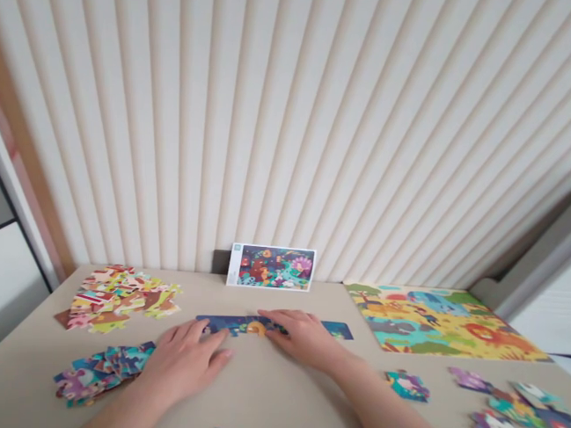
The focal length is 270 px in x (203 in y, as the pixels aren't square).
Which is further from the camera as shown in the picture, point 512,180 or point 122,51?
point 122,51

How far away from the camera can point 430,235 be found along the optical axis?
0.604 meters

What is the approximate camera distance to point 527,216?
0.606 metres

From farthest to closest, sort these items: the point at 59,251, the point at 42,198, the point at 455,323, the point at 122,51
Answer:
the point at 122,51 > the point at 455,323 > the point at 59,251 > the point at 42,198

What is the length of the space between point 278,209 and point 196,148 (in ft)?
1.569

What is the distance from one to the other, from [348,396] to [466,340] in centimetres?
31.9

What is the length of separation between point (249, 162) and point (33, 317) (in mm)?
969

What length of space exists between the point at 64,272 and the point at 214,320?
1.263ft

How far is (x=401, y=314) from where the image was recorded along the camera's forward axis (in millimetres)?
558

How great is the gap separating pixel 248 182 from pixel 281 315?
891 millimetres

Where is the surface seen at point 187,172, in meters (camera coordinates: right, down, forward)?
(-0.415, -0.233, 1.132)

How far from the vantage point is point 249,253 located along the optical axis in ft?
1.788

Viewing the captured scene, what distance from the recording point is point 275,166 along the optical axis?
3.860ft

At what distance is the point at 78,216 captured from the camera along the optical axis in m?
1.114

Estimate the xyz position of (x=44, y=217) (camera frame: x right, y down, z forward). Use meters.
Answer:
(-0.453, 0.004, 0.449)

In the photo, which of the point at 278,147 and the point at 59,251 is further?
the point at 278,147

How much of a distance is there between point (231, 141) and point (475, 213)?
0.849 meters

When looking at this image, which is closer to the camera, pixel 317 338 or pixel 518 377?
pixel 317 338

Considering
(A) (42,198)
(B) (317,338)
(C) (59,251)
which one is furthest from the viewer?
(C) (59,251)

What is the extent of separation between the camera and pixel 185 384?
0.278 m

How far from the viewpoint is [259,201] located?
4.069 feet

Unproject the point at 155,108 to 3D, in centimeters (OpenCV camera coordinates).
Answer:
(-47.2, -50.1, 99.4)

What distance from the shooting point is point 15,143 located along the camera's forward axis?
385mm
